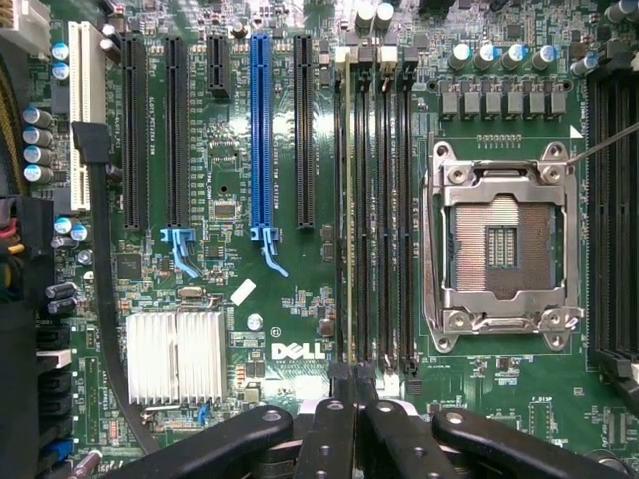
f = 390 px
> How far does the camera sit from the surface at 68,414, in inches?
Depth: 7.6 in.
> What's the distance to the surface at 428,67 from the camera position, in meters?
0.193 m.
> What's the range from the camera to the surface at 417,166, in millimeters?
Somewhere near 193 mm.
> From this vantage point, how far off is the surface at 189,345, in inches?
Approximately 7.2 in.
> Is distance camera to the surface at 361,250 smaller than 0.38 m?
Yes
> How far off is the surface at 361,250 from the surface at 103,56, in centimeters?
I get 15.6 cm.
